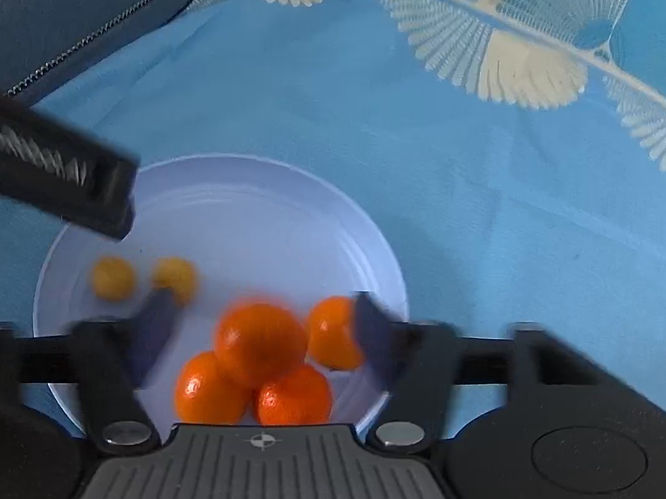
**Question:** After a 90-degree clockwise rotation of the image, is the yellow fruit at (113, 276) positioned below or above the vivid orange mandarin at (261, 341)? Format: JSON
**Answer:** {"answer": "above"}

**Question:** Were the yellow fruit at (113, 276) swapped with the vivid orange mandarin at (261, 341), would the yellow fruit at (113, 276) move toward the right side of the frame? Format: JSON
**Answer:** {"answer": "yes"}

